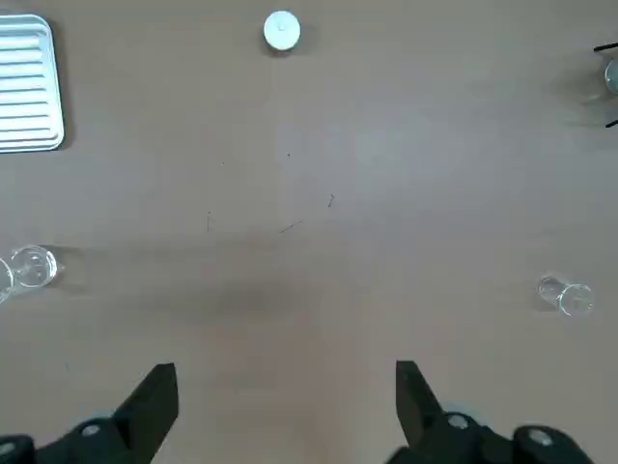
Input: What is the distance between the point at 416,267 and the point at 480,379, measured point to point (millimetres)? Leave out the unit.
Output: 223
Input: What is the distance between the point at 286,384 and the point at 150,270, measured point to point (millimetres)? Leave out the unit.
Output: 295
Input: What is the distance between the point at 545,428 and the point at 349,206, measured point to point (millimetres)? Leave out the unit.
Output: 509
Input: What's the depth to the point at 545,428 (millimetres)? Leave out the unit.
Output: 94
